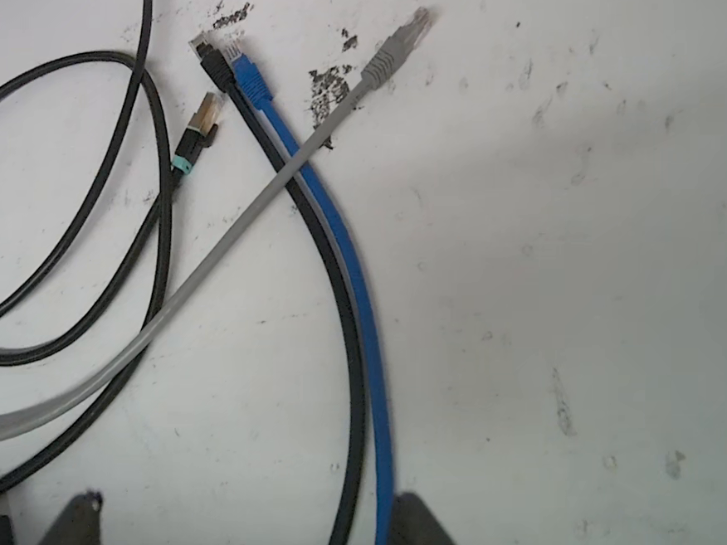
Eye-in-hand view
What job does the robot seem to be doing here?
It seems to be handling or sorting network cables on a white surface.

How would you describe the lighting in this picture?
Soft and a bit dim, with shadowy patches

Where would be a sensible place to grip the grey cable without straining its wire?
By the plug's grey boot

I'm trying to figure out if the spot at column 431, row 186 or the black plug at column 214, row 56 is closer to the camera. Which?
the spot at column 431, row 186

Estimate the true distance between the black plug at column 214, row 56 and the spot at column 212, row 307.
0.134 m

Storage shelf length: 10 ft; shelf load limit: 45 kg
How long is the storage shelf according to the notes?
The storage shelf is 10 ft long.

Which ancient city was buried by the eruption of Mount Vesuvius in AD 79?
Pompeii was buried by the eruption of Mount Vesuvius in AD 79.

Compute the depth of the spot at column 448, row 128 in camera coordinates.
0.262 m

